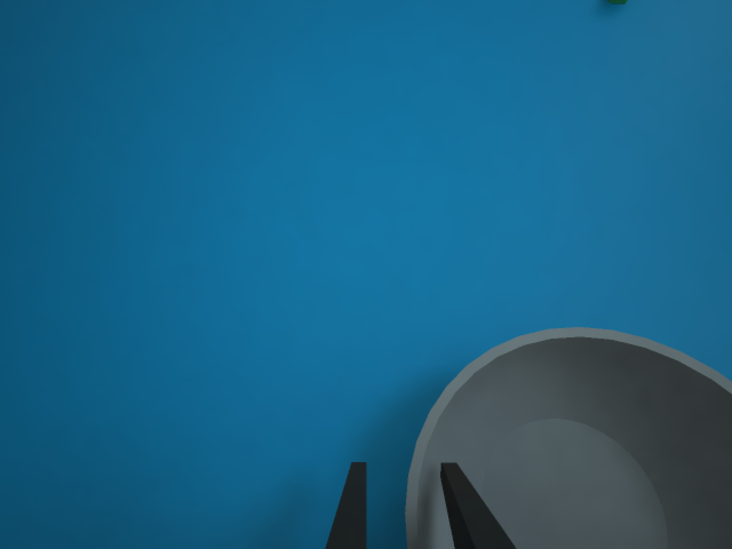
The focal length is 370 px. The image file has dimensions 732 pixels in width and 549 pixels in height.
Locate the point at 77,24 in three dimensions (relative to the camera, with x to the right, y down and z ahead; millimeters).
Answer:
(-230, -199, 295)

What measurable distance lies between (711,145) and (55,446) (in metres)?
0.32

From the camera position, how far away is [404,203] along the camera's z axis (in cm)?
18.3

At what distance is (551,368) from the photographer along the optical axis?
0.411 feet

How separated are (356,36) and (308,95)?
5.7 centimetres

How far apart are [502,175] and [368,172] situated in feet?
0.22

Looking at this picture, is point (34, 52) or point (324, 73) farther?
point (34, 52)

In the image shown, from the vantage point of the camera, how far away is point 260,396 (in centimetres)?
15.4

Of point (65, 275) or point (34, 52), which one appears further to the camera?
point (34, 52)

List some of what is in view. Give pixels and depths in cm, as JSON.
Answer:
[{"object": "bowl", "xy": [582, 445], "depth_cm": 12.7}]

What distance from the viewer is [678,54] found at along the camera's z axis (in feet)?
0.64

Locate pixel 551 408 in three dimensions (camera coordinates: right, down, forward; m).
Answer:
(0.066, 0.048, 0.131)

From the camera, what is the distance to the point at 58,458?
0.510 feet

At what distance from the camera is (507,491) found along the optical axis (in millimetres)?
125

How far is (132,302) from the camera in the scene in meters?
0.18

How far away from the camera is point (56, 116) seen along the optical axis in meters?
0.25

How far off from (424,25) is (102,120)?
21.7cm

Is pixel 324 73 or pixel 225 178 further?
pixel 324 73
